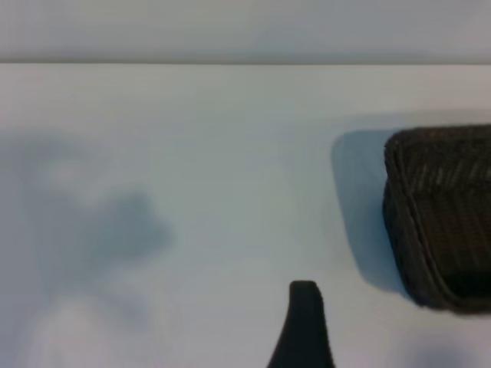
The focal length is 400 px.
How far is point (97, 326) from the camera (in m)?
0.39
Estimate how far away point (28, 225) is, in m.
0.41
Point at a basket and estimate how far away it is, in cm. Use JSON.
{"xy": [437, 195], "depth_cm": 52.4}
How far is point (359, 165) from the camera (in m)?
0.53
